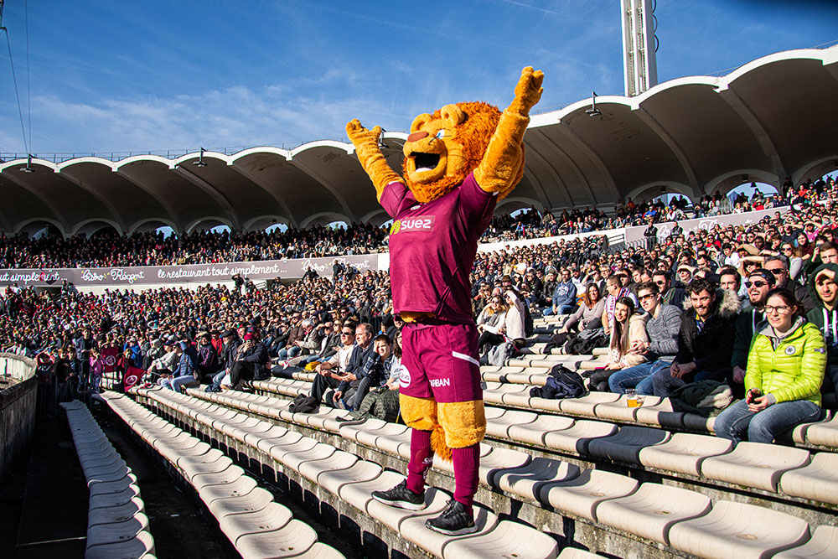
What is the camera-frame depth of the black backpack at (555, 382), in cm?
383.0
